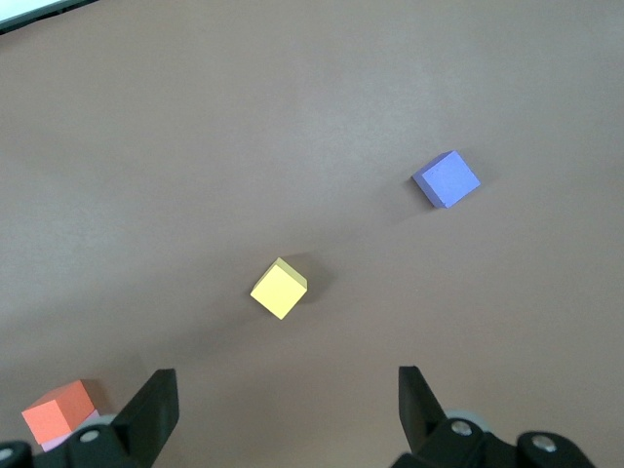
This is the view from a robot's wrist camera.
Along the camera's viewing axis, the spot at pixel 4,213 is 0.602m out.
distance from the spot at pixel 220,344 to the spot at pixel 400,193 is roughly 0.384m
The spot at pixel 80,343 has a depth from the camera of 0.631m.
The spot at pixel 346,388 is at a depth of 0.638m.
